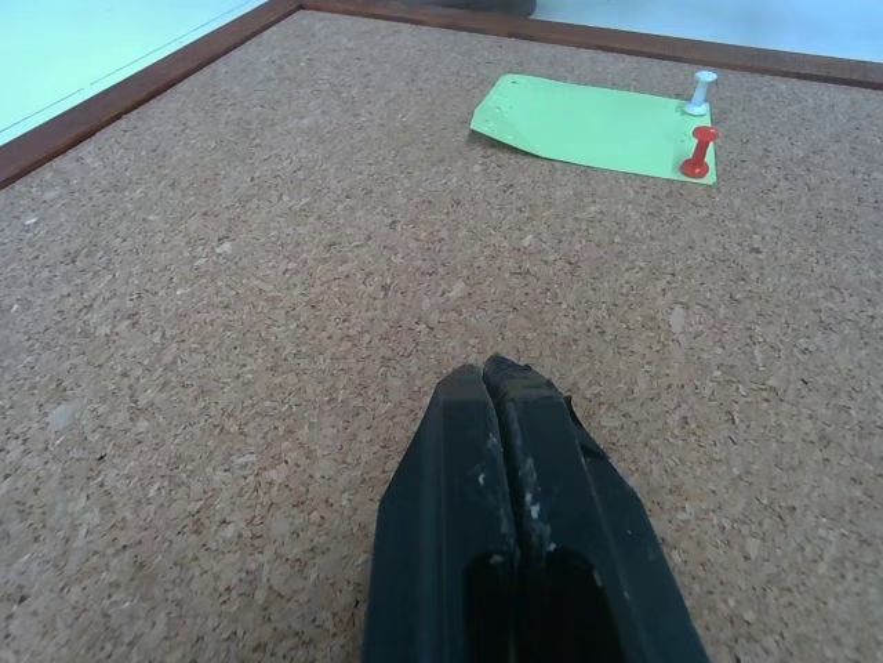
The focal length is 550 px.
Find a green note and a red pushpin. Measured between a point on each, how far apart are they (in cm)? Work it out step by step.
Green note: at (614, 130), depth ≈ 17.7 cm
Red pushpin: at (694, 166), depth ≈ 15.6 cm
Gap across the image ≈ 2.5 cm
Depth gap = 17.7 − 15.6 = 2.1 cm
Straight-line distance = √(gap across the image² + depth gap²) = √(2.5² + 2.1²) = 3.3 cm
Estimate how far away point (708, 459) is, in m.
0.10
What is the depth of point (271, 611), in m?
0.08
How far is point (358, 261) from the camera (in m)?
0.14
